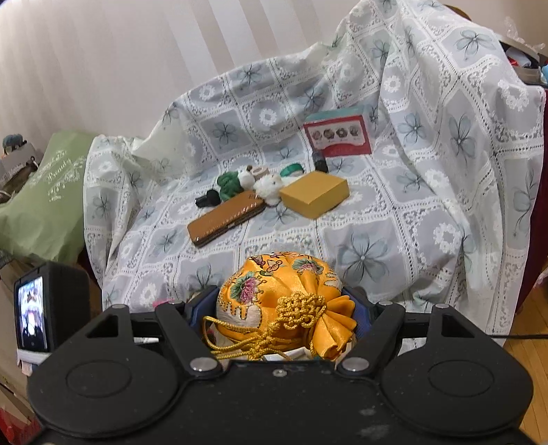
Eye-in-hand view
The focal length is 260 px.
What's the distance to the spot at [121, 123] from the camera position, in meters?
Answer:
0.697 m
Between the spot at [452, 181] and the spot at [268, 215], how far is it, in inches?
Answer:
12.7 in
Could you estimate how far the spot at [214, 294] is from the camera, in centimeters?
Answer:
12.5 cm
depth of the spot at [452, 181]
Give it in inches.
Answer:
13.4 in
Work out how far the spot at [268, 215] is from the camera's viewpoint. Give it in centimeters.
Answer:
46.3 cm
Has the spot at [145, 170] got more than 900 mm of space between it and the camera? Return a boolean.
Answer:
false
